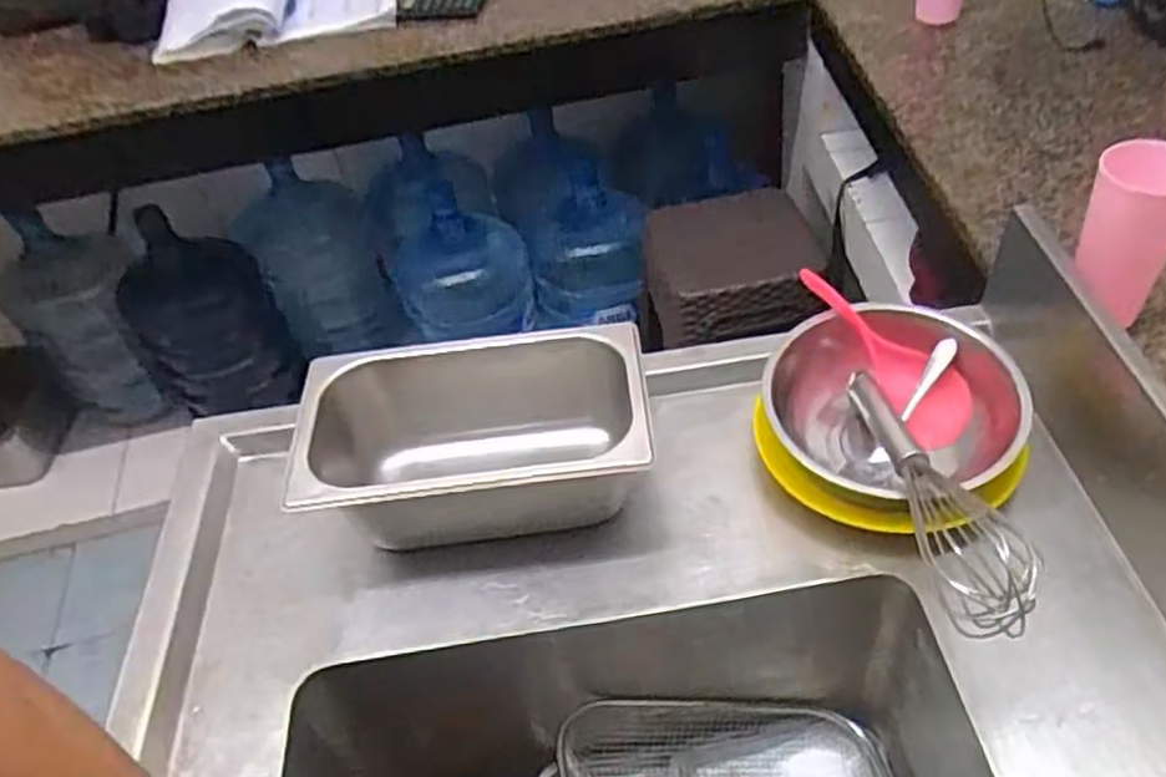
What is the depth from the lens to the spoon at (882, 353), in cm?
72.8
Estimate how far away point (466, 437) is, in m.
0.627
